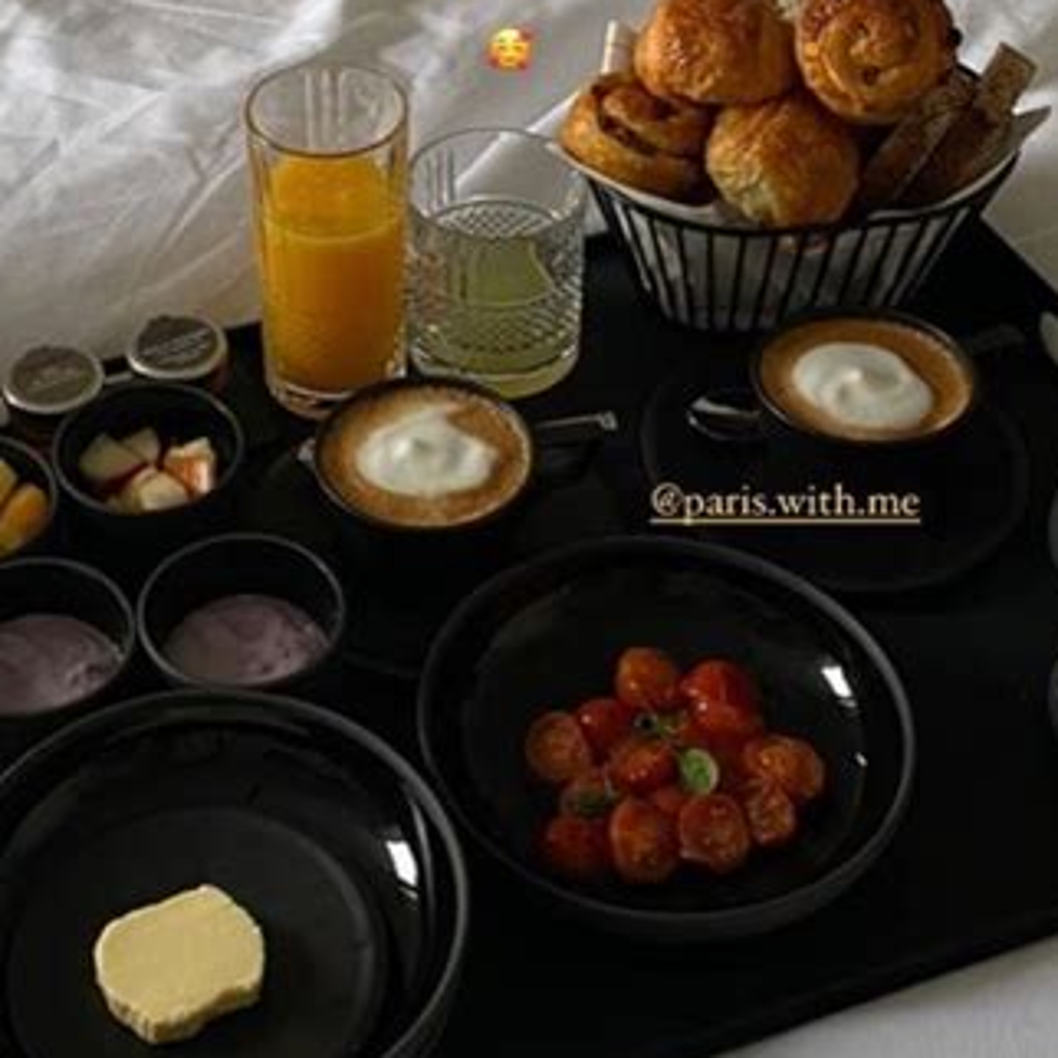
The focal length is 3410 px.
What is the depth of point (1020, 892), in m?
1.12
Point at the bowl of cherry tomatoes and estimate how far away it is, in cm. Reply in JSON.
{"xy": [668, 734], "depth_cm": 114.3}
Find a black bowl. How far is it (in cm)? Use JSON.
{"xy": [179, 832], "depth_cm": 111.9}
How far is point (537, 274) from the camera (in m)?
1.35
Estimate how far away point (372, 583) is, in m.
1.24
